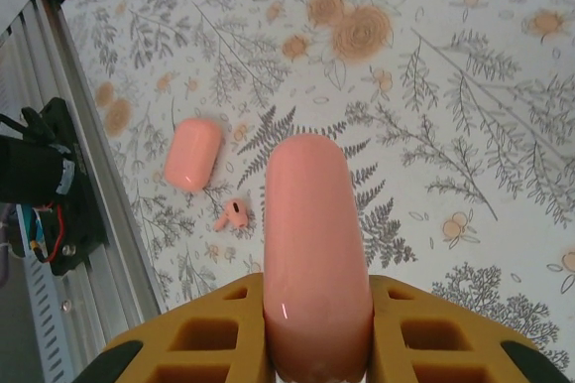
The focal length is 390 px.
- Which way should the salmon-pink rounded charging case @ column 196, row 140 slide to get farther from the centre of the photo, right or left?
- left
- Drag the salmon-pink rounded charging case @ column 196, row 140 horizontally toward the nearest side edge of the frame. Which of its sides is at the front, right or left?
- left
